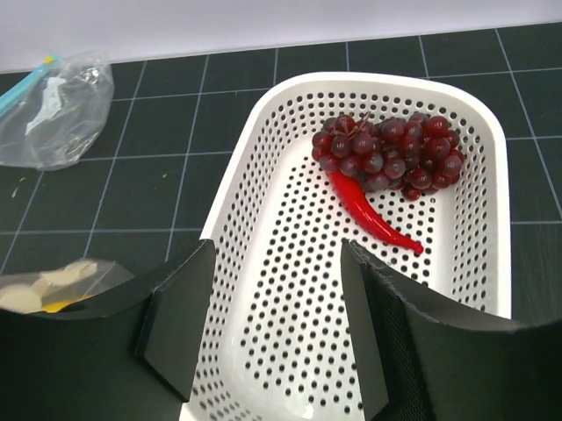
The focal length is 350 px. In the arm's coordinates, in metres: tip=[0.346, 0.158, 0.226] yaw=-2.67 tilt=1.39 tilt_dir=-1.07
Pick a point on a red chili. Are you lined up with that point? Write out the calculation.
Red chili: at (348, 189)
Spot straight below the gripper: (313, 334)
Error right in the picture ≈ 0.043 m
Error up in the picture ≈ 0.137 m
Picture right, in the arm's axes = (cos(yaw), sin(yaw)) = (cos(-2.67), sin(-2.67)) = (-0.891, -0.454)
Picture up, in the arm's axes = (-sin(yaw), cos(yaw)) = (0.454, -0.891)
Move = error right × picture right + error up × picture up = 0.043 × (-0.891, -0.454) + 0.137 × (0.454, -0.891) = (0.024, -0.142) m
New position = tip + move = (0.346, 0.158) + (0.024, -0.142) = (0.370, 0.016) m
Length of the move = √(0.024² + (-0.142)²) = 0.144 m
Lined up (within 0.02 m)? 0.144 ≥ 0.02, so no
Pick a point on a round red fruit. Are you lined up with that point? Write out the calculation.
Round red fruit: at (340, 148)
Spot straight below the gripper: (313, 334)
Error right in the picture ≈ 0.037 m
Error up in the picture ≈ 0.147 m
Picture right, in the arm's axes = (cos(yaw), sin(yaw)) = (cos(-2.67), sin(-2.67)) = (-0.891, -0.454)
Picture up, in the arm's axes = (-sin(yaw), cos(yaw)) = (0.454, -0.891)
Move = error right × picture right + error up × picture up = 0.037 × (-0.891, -0.454) + 0.147 × (0.454, -0.891) = (0.034, -0.148) m
New position = tip + move = (0.346, 0.158) + (0.034, -0.148) = (0.380, 0.010) m
Length of the move = √(0.034² + (-0.148)²) = 0.152 m
Lined up (within 0.02 m)? 0.152 ≥ 0.02, so no
